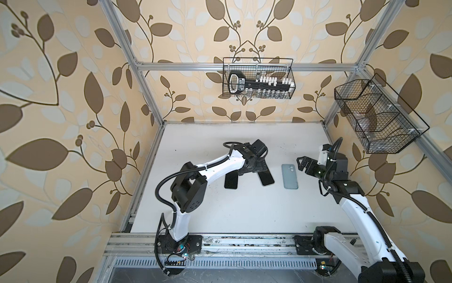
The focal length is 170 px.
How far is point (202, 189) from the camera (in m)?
0.487
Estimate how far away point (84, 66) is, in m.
0.639
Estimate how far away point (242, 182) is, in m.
0.948
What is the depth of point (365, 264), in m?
0.471
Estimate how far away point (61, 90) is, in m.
0.548
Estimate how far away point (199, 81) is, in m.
1.018
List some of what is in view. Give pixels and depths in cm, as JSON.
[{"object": "aluminium front rail", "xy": [123, 252], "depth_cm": 74.2}, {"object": "black tool with white bits", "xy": [237, 82], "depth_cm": 84.8}, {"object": "aluminium frame bars", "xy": [140, 68], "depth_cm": 94.2}]
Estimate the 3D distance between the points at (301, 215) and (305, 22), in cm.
89.8
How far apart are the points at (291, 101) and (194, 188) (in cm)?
90.3
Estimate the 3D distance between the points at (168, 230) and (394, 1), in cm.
128.1
